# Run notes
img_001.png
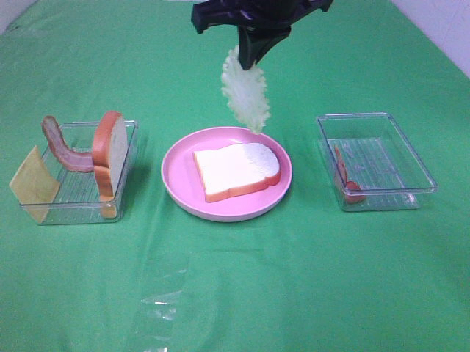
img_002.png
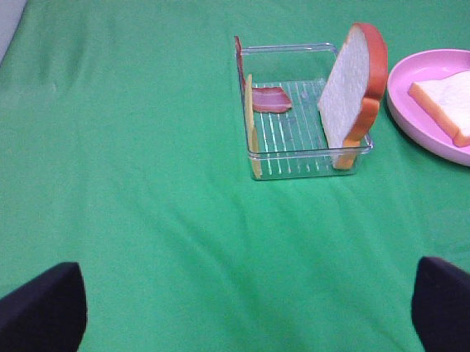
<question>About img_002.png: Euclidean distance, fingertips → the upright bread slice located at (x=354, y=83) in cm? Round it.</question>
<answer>34 centimetres.</answer>
